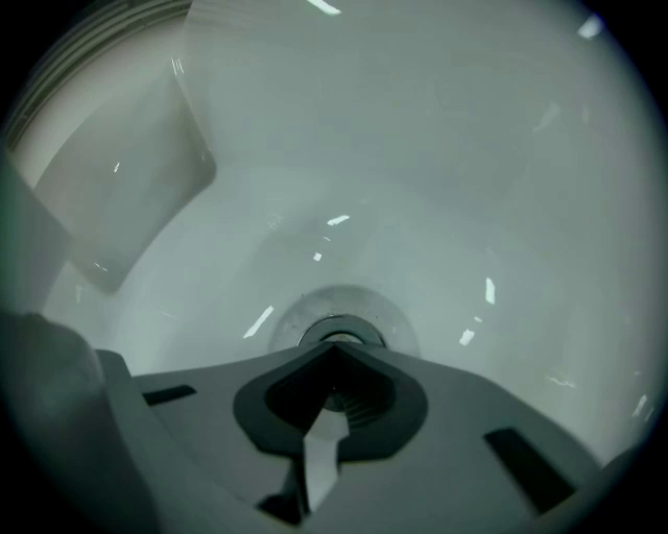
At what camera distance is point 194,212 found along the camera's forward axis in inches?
10.33
